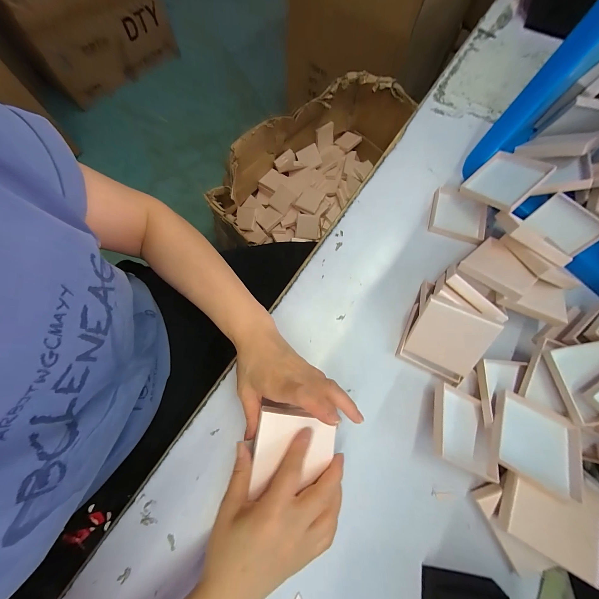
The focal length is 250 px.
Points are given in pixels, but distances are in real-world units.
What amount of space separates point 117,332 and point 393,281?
32.0 cm

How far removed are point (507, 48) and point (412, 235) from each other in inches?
20.45

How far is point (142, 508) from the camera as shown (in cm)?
26.7

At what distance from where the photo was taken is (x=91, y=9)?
4.112ft

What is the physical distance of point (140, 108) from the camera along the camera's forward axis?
4.847ft

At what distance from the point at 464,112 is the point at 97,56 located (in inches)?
75.25

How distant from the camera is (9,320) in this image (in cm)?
14.6

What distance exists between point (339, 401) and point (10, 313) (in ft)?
0.802

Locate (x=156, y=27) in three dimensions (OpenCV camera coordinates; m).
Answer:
(-0.773, -1.470, 1.372)

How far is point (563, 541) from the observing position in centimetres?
23.2

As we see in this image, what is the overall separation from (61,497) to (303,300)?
27.2 centimetres

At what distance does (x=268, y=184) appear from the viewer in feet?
3.003

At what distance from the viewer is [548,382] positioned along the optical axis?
0.282 m

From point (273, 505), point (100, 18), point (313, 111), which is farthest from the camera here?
point (100, 18)

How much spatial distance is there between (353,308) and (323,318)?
0.145 feet

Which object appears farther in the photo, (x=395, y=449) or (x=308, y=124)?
(x=308, y=124)

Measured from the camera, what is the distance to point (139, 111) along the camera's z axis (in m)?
1.474

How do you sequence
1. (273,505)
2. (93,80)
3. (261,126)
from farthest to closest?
(93,80), (261,126), (273,505)

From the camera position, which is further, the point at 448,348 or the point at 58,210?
the point at 448,348

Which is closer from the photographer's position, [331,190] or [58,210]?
[58,210]

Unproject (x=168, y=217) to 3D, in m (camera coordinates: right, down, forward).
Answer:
(-0.149, -0.093, 0.289)

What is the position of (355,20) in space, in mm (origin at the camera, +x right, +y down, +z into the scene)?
(237, -1180, 1071)

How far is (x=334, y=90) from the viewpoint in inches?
33.58
